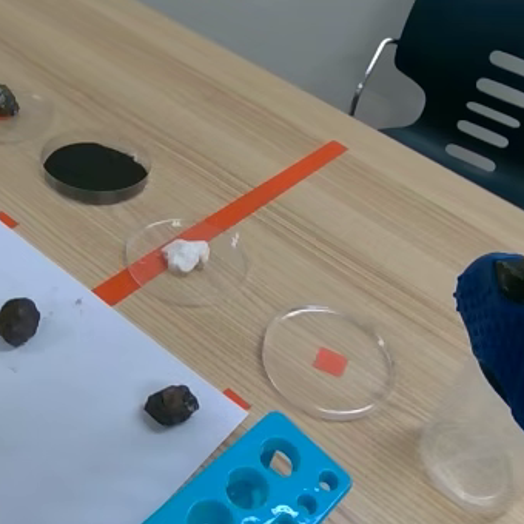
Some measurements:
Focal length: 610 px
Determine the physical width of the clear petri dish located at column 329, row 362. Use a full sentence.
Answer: The clear petri dish located at column 329, row 362 is approximately 9.4 cm in width.
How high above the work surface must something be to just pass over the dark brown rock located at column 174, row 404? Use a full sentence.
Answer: The top of the dark brown rock located at column 174, row 404 is 2.2 cm above the work surface.
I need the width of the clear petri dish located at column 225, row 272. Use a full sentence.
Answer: Side to side, the width of the clear petri dish located at column 225, row 272 is about 9.0 cm.
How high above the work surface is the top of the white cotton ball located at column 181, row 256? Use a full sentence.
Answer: The top of the white cotton ball located at column 181, row 256 is 1.5 cm above the work surface.
